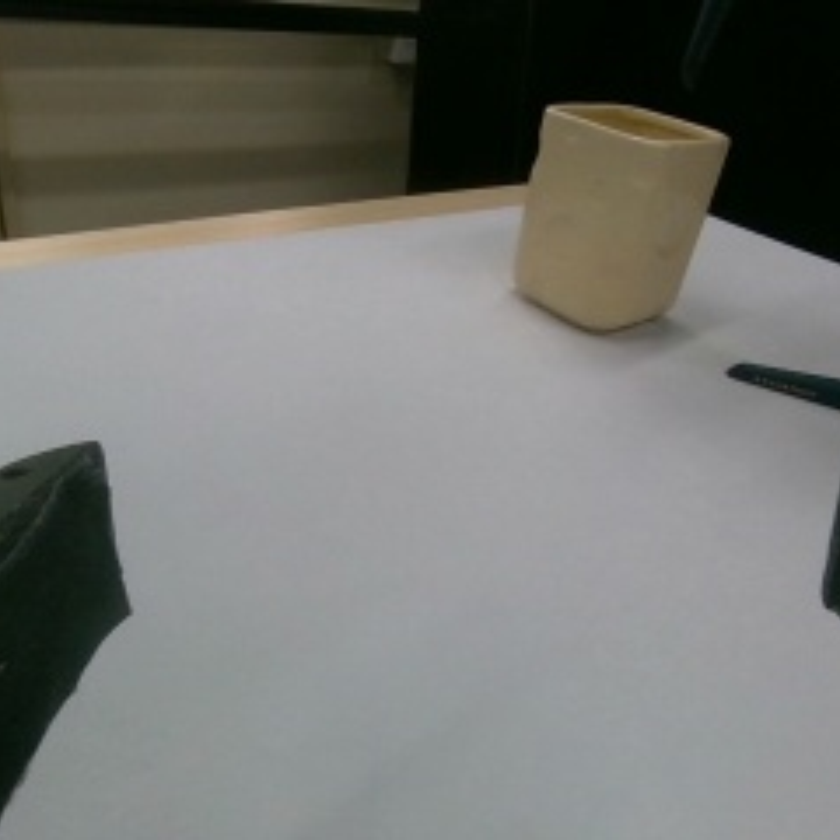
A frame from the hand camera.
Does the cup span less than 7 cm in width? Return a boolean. false
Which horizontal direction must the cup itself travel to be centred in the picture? left
